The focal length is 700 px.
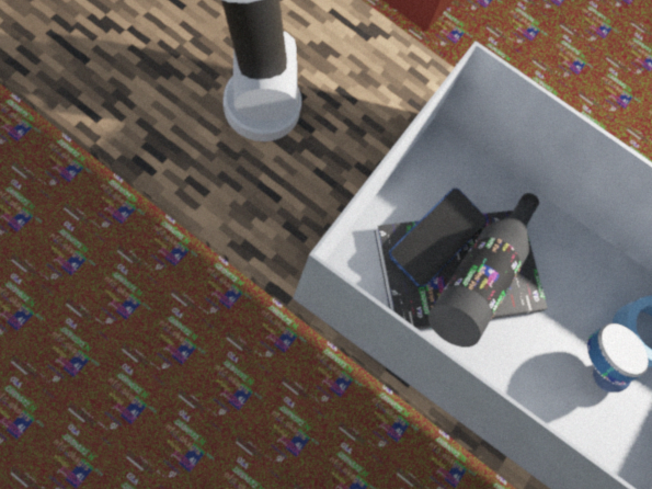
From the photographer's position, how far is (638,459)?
1.046m

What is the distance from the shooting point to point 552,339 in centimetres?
108.8

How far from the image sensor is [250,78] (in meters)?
1.002

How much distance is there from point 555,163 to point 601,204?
0.098 meters

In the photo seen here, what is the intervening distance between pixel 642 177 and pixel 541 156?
0.157 metres

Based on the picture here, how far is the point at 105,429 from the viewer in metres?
1.840

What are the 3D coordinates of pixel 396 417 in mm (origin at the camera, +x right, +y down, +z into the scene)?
(195, 480, 1950)

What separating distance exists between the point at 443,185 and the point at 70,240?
1.239 metres

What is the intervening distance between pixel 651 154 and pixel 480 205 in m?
1.486

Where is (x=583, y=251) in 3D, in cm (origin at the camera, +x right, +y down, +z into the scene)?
(42.3, 1.2, 114.3)

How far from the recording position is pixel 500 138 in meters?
1.114

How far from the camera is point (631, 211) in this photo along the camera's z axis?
105.6 cm

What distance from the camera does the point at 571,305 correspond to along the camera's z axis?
111.0cm

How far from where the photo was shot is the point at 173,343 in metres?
1.932

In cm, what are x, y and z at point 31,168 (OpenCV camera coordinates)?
(-84.9, -22.0, 203.3)

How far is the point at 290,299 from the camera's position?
1.054 m
